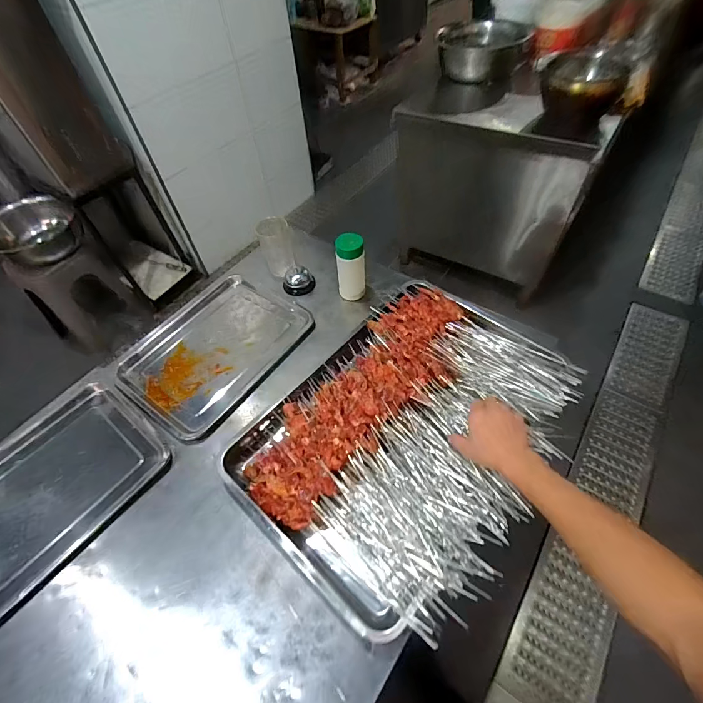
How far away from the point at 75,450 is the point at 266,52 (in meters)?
1.882

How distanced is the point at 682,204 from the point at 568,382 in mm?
1874

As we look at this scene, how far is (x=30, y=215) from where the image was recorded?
160.3 cm

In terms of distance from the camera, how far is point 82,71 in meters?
1.350

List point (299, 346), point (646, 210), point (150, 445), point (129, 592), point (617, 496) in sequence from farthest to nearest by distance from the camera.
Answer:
point (646, 210) > point (617, 496) > point (299, 346) > point (150, 445) > point (129, 592)

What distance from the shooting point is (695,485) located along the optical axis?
1317mm

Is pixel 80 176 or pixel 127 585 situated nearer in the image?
pixel 127 585

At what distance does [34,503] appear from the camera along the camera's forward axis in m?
0.644

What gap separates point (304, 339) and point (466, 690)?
41.52 inches

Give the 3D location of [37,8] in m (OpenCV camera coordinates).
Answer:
(-1.008, -1.101, 1.197)

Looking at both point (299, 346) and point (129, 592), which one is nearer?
point (129, 592)

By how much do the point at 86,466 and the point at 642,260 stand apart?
2.267m

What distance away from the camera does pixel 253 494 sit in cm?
61.8

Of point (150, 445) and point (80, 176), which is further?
point (80, 176)

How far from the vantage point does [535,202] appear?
4.769 ft

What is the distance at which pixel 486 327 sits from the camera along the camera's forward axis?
80.3 cm

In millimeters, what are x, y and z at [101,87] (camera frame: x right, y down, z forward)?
(-938, -989, 1397)

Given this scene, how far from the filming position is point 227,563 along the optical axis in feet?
1.910

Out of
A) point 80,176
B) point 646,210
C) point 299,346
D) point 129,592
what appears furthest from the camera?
point 646,210

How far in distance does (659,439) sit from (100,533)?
176.2 centimetres

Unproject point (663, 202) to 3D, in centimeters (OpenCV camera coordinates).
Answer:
(156.5, -74.4, 186.9)

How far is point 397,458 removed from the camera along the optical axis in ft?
2.008

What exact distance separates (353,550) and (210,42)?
1987 mm
